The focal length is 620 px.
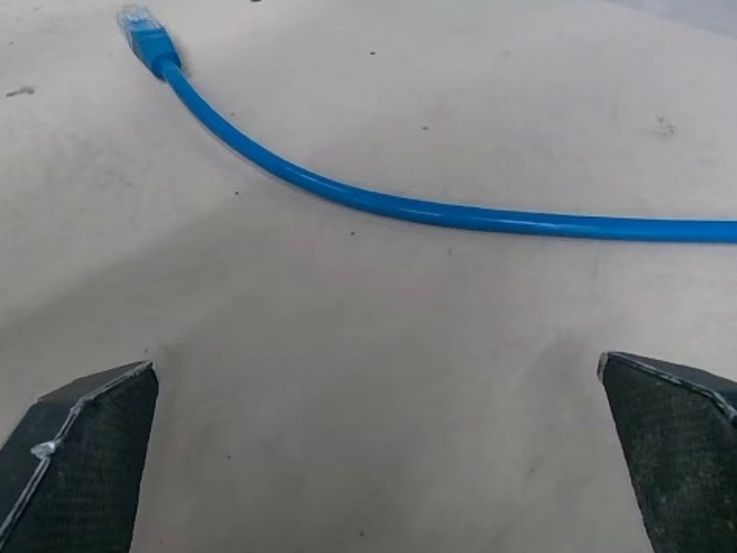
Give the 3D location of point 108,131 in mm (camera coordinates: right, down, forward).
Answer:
(-71, -40, 166)

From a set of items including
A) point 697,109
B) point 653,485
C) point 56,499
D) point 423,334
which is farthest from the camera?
point 697,109

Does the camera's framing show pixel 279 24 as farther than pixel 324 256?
Yes

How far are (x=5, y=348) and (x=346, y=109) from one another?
104 mm

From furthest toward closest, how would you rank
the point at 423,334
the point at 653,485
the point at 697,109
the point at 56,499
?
the point at 697,109 > the point at 423,334 > the point at 653,485 > the point at 56,499

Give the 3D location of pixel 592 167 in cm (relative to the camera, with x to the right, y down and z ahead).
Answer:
(5.4, -2.6, 15.5)

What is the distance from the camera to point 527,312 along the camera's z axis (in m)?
0.124

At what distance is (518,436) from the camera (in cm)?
10.6

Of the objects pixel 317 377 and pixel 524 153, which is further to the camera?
pixel 524 153

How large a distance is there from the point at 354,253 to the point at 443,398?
3.9cm

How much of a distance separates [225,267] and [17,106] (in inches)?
3.79

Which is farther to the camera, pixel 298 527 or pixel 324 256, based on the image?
pixel 324 256

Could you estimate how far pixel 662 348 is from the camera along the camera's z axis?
0.119 meters

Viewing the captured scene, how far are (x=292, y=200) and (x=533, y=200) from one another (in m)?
0.056

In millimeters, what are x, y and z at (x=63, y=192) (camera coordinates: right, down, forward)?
(-76, -21, 149)

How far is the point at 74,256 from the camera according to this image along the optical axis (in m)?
0.134

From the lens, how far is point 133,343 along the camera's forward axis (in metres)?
0.117

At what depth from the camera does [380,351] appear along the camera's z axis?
117mm

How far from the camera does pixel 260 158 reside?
153mm

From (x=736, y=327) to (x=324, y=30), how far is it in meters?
0.147

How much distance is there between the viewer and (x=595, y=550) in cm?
9.2

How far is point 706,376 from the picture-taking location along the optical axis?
8.3 cm

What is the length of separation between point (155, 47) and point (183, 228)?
0.075m
